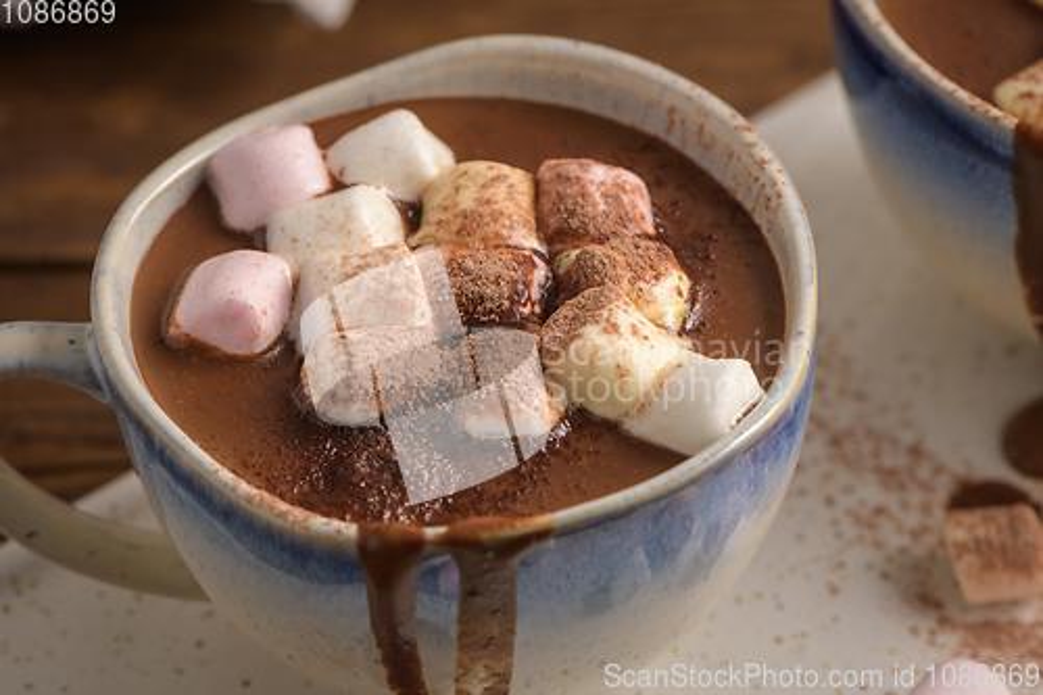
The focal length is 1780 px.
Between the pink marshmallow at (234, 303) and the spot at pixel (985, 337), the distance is 6.1 inches.
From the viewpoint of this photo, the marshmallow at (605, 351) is 9.9 inches away.
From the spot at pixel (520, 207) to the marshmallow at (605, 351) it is 1.4 inches.
